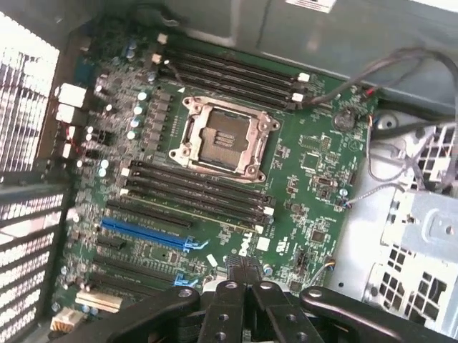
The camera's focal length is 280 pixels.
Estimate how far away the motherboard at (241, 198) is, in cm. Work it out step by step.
True span ≈ 28.8 cm
Endpoints: (74, 158), (342, 223)
Span in pixels = √((342 - 74)² + (223 - 158)²) = 276 px
Distance from the camera = focal length × true span / span in pixels = 280 × 28.8 / 276 = 29.2 cm
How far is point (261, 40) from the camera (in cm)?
25.7
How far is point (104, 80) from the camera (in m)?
0.290
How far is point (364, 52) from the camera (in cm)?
22.7
